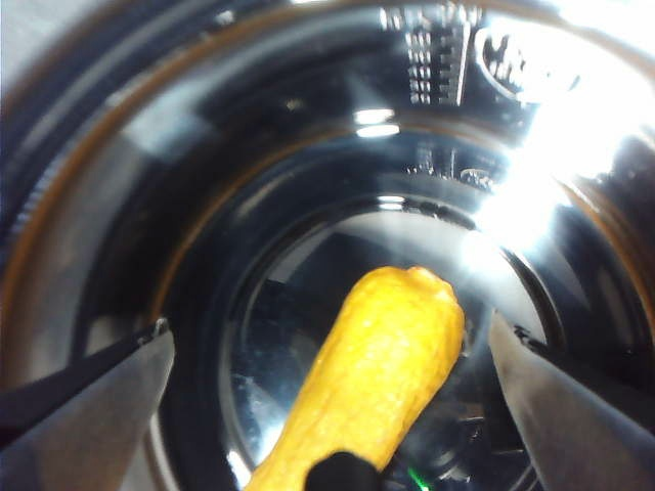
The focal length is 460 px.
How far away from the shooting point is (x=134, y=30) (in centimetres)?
12.4

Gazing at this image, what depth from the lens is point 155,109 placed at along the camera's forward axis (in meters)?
0.140

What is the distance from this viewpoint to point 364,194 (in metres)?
0.201

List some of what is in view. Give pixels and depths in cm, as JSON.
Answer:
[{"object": "corn", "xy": [375, 374], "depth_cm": 14.0}]

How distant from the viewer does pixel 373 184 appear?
0.652 feet

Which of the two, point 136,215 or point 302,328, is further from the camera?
point 302,328

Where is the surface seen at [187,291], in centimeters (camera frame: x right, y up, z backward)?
(-6.1, -1.9, -19.1)

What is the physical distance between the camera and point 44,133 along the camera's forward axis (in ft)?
0.424

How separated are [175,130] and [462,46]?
9.0cm

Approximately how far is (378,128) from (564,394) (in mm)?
115

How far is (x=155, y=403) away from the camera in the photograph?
11.9 centimetres

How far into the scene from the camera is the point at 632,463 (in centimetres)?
8.1

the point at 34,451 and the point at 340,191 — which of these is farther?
the point at 340,191

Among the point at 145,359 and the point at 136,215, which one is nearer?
the point at 145,359

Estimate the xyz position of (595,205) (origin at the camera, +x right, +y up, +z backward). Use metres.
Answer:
(0.086, 0.013, -0.155)

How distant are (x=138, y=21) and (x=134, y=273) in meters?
0.084

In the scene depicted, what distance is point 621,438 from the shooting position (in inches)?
3.31

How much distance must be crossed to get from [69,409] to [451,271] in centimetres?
14.9
